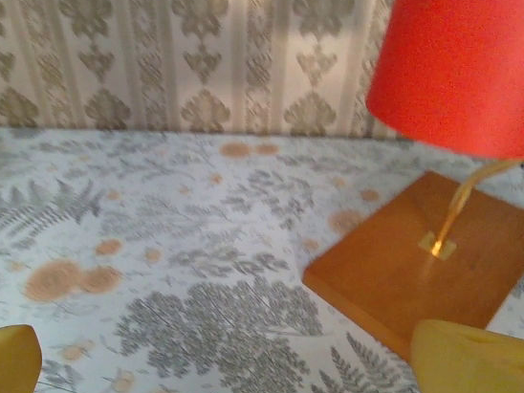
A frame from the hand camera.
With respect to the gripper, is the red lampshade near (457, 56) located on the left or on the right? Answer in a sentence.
The lateral correction needed for the red lampshade near (457, 56) is to the right.
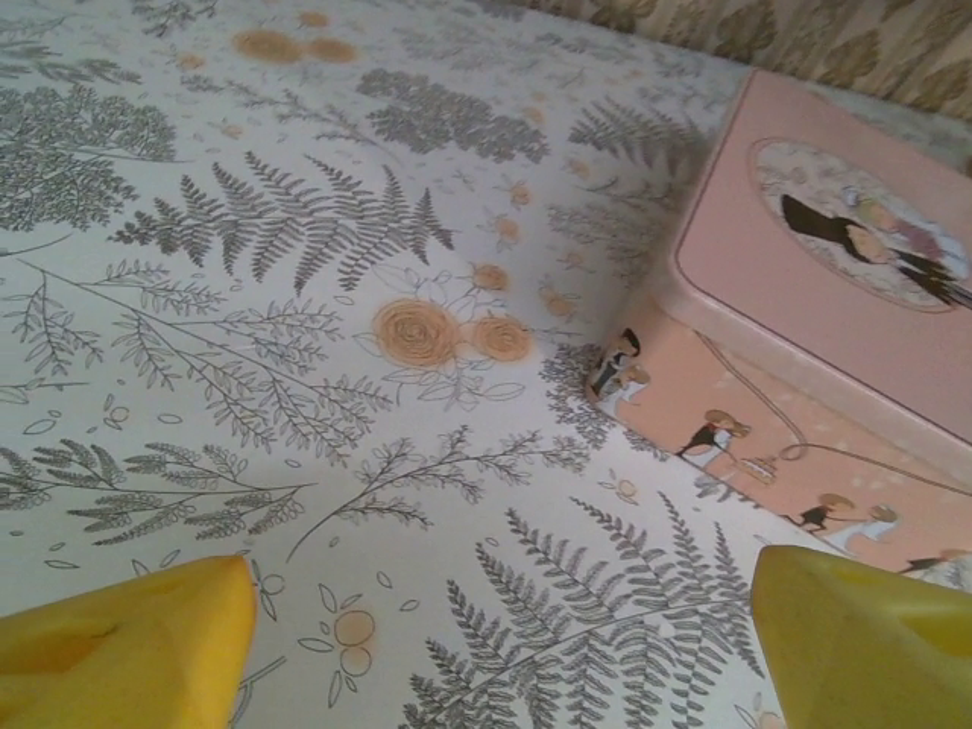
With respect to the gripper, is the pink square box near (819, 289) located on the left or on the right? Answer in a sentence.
The lateral correction needed for the pink square box near (819, 289) is to the right.
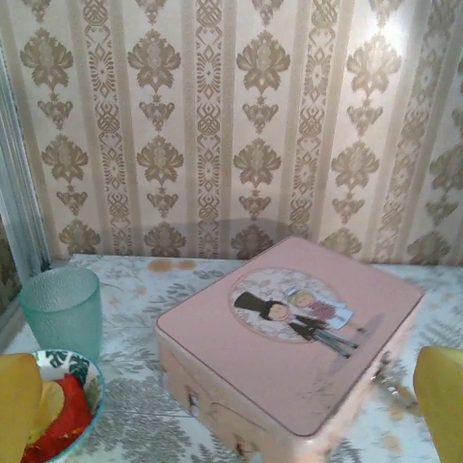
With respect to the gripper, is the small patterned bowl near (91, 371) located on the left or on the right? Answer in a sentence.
The lateral correction needed for the small patterned bowl near (91, 371) is to the left.
